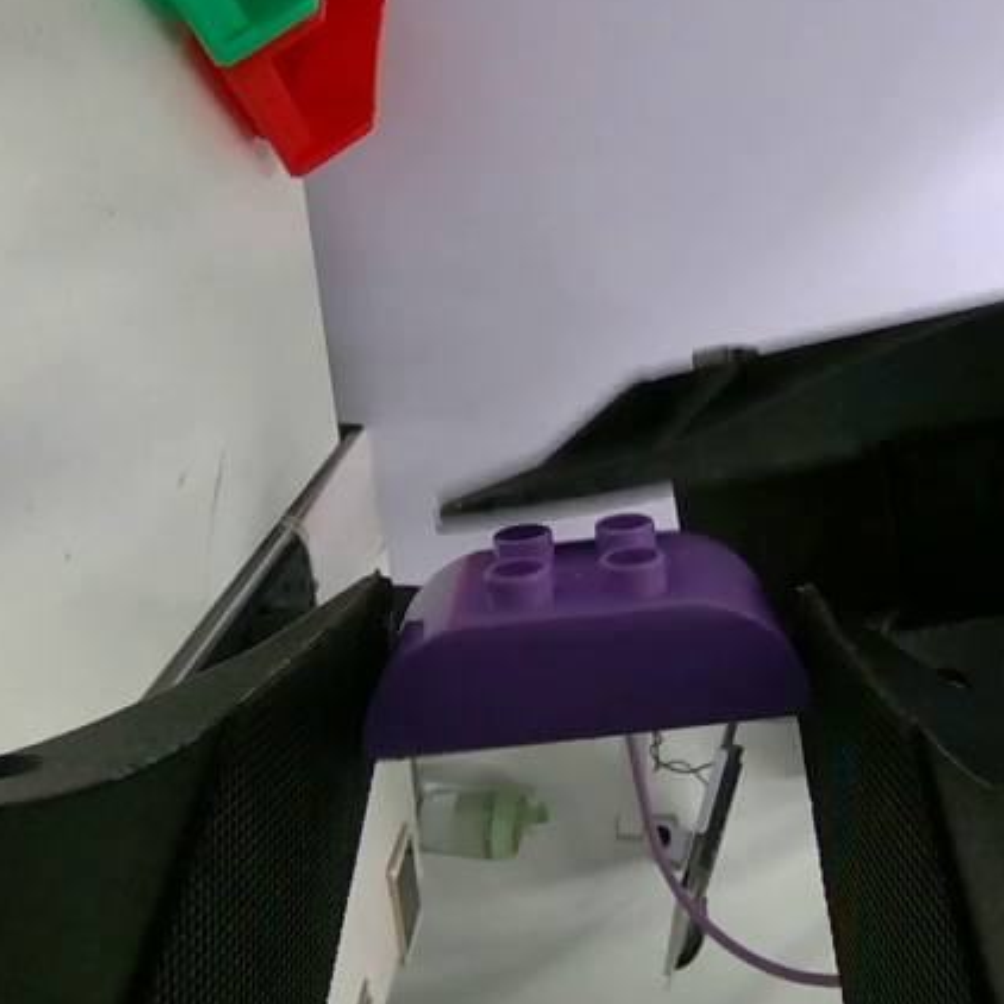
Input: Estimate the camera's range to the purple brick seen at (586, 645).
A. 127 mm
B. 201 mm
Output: A
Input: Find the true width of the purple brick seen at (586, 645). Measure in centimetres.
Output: 3.1 cm
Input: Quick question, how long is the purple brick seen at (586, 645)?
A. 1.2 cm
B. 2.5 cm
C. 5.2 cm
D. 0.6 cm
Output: C
